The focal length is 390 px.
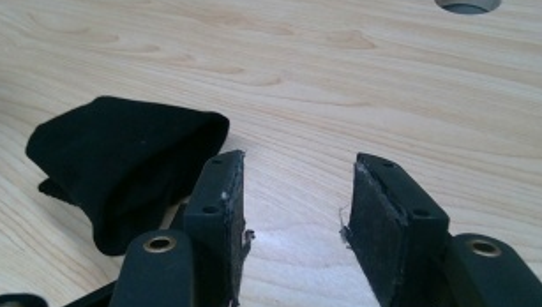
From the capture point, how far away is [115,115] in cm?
21.2

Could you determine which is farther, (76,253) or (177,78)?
(177,78)

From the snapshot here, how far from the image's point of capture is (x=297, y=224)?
0.19 m

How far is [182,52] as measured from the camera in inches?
12.43

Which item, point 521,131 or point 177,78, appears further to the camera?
point 177,78

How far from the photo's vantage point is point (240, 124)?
24.9cm

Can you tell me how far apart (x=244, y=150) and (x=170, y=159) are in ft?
0.18

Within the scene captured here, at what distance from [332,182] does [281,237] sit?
4.3 centimetres

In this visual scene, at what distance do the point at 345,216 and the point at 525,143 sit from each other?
0.11 m

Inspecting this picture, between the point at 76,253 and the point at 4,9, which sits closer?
the point at 76,253

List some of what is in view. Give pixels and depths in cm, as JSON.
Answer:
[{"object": "cloth", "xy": [119, 159], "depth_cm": 17.8}]

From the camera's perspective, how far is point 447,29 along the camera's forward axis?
0.29 m

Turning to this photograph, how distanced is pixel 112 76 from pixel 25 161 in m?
0.09

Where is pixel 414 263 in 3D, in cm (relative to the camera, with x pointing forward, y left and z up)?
(7.4, -2.8, -2.2)

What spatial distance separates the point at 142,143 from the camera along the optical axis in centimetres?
18.5

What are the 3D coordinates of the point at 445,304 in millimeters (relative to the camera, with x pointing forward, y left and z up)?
(70, -33, -28)

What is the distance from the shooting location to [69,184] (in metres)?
0.18

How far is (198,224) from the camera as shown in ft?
0.24
